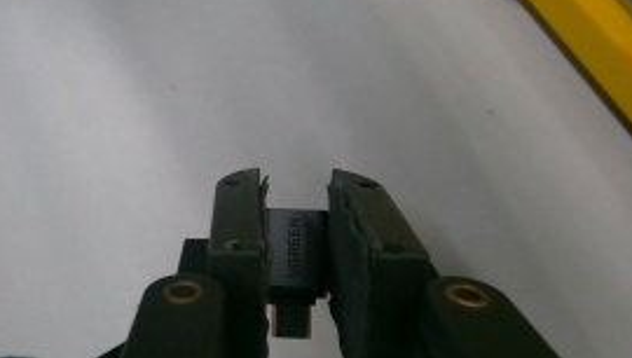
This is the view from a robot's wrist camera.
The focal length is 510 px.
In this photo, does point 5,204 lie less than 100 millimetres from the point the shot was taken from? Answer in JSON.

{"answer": false}

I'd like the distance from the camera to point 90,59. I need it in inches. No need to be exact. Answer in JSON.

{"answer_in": 7}

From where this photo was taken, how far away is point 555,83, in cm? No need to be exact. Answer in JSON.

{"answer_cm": 18}

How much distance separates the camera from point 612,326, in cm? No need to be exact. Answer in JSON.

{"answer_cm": 16}

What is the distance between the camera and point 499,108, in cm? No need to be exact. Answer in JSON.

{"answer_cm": 17}

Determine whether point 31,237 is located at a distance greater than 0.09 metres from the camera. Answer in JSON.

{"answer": true}

